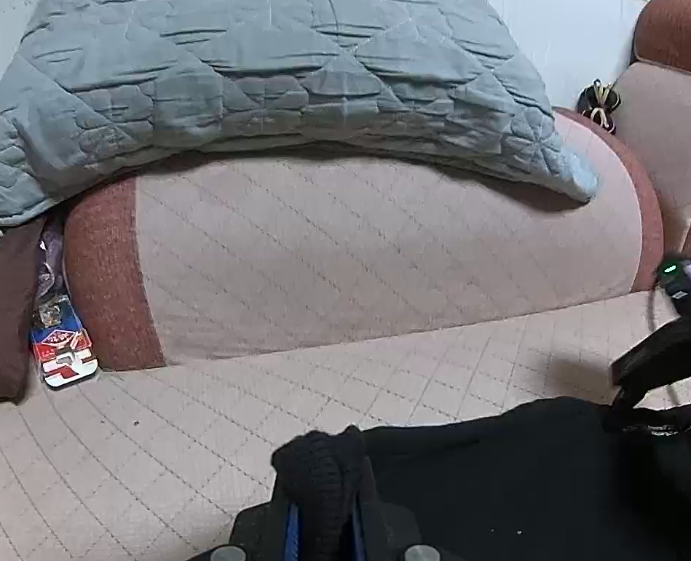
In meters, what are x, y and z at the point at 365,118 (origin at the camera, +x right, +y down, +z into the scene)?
(0.019, -0.152, 0.401)

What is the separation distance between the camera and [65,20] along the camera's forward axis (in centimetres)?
34.5

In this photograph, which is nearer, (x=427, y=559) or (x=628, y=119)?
(x=427, y=559)

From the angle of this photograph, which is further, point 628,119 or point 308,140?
point 628,119

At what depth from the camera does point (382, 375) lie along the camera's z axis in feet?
1.329

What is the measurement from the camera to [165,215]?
0.400 metres

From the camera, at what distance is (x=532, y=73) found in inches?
16.33

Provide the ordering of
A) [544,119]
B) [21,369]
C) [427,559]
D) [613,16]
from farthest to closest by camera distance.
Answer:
[613,16] > [544,119] > [21,369] > [427,559]

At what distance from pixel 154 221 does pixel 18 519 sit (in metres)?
0.290

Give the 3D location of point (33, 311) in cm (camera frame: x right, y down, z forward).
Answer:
(-33.0, 2.0, 39.3)

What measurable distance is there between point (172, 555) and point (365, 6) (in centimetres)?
50.2

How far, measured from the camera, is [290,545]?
7.5 cm

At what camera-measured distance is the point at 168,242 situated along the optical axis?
40.0cm

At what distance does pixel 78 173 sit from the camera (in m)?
0.372

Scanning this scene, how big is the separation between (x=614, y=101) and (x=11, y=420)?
1018mm

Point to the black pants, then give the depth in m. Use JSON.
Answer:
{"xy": [547, 518], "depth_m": 0.234}

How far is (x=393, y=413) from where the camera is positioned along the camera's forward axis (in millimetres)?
357

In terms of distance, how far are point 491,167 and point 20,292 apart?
489mm
